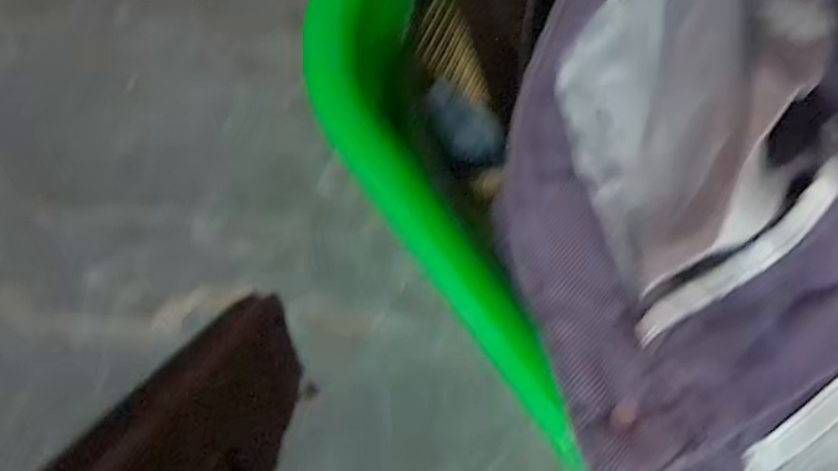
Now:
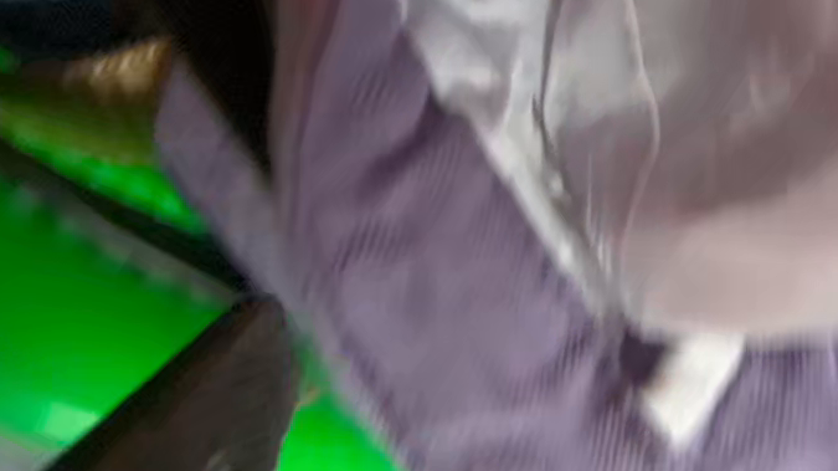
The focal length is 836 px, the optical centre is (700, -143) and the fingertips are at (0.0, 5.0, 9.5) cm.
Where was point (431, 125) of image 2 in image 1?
[569, 172]
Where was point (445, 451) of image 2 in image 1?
[547, 301]
